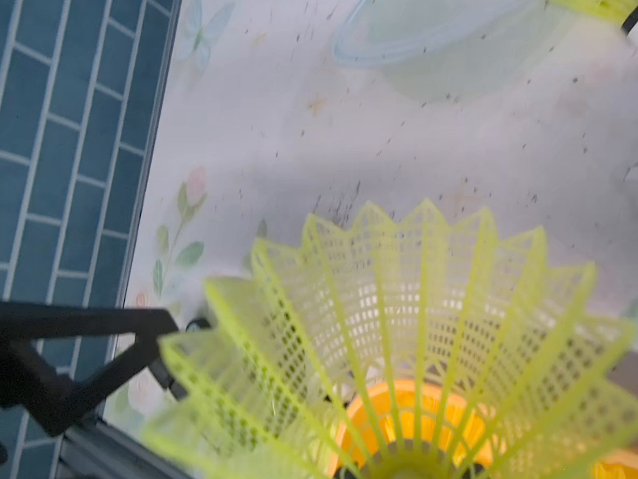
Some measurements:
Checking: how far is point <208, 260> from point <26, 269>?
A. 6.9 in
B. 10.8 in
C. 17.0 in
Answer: B
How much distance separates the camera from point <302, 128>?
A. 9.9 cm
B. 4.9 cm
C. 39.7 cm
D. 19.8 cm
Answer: C
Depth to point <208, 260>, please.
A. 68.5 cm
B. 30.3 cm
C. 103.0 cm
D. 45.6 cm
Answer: D
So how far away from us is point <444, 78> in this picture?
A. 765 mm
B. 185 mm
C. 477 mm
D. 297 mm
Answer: D
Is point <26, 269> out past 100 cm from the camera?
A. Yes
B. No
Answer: B
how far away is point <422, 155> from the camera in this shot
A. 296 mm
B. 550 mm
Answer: A
